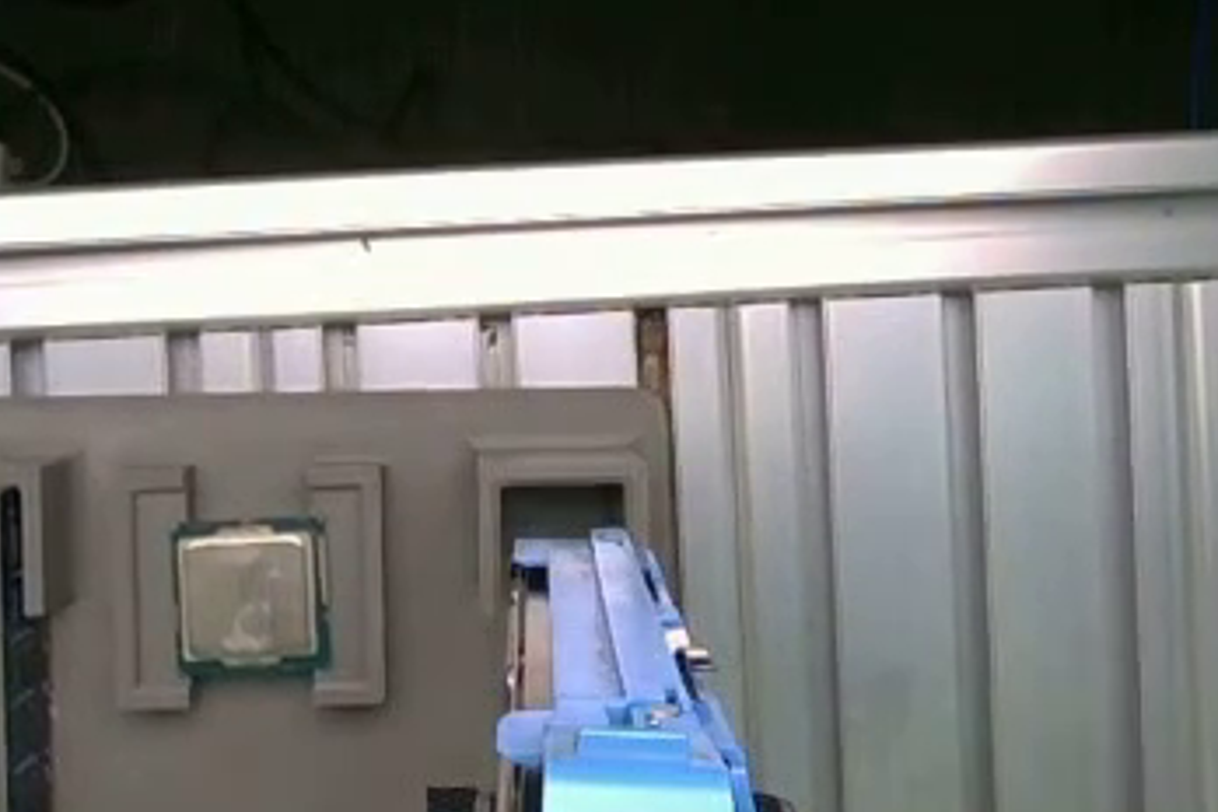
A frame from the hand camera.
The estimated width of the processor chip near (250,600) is 0.036 m.
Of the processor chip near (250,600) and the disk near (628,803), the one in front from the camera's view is the disk.
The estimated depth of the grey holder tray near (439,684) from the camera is 0.346 m.
